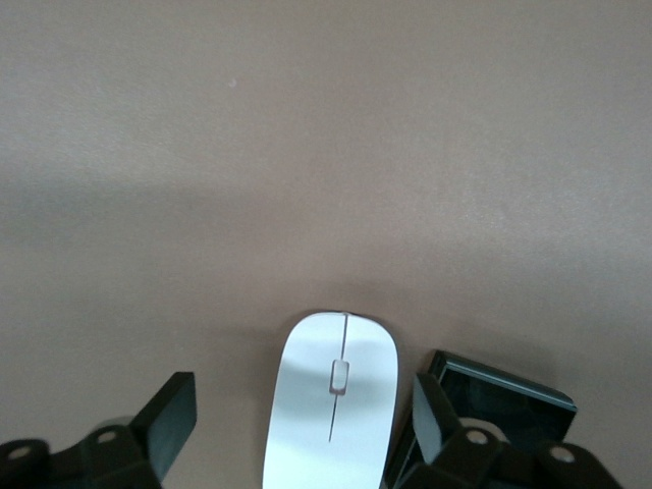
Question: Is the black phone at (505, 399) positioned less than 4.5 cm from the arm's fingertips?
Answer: no

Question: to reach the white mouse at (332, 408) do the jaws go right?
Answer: yes

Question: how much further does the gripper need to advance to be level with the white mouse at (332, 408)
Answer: 12 mm

